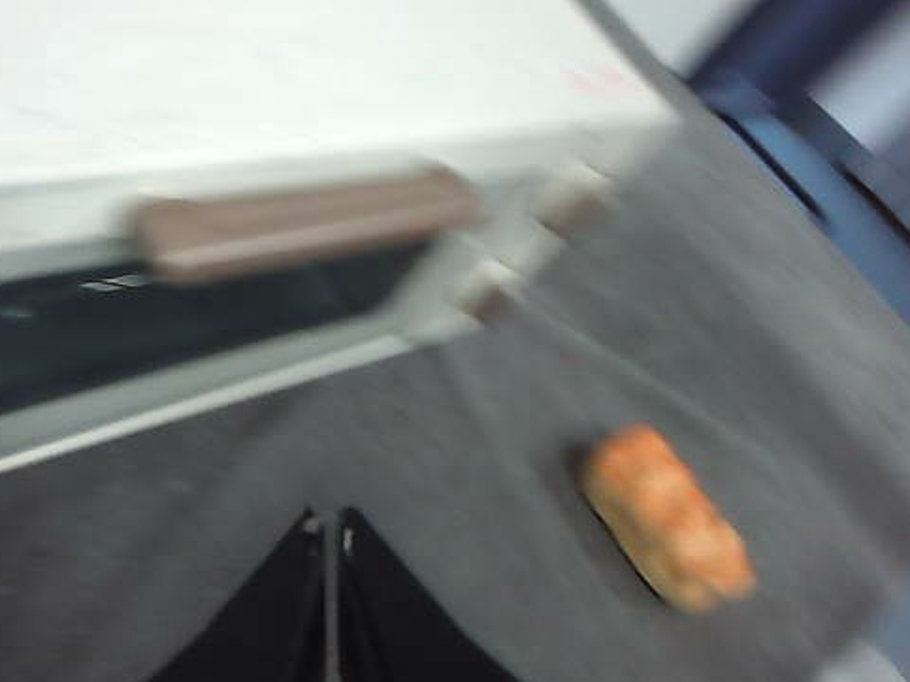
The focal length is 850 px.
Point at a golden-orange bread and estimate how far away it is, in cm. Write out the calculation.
Position in the image: (666, 515)
Opposite edges: (624, 553), (705, 492)
Apparent span = √((705 - 624)² + (553 - 492)²) = 101 px
Real span ≈ 5.8 cm
Distance from the camera = focal length · real span / apparent span = 850 · 5.8 / 101 = 48.8 cm
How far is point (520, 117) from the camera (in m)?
0.338
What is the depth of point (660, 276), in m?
0.710
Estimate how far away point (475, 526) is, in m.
0.474
